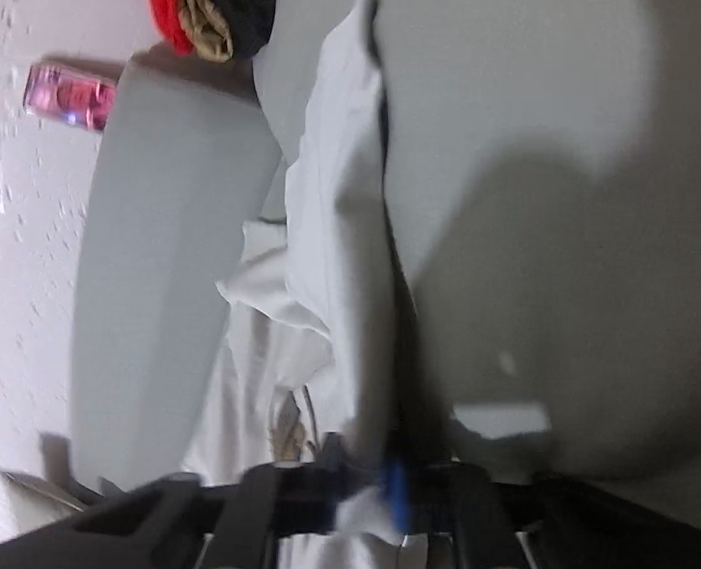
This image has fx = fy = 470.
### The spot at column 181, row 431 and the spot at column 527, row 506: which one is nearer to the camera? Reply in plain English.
The spot at column 527, row 506, by the look of it.

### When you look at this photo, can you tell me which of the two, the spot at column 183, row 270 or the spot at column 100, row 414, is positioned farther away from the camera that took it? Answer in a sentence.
The spot at column 100, row 414 is further.

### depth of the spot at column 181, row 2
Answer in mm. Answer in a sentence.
The spot at column 181, row 2 sits about 344 millimetres away.

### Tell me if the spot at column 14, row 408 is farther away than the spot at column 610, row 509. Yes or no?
yes

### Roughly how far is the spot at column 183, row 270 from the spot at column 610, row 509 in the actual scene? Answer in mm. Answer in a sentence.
My estimate is 550 millimetres.

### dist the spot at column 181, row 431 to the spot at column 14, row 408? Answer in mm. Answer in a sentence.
The distance is about 473 millimetres.

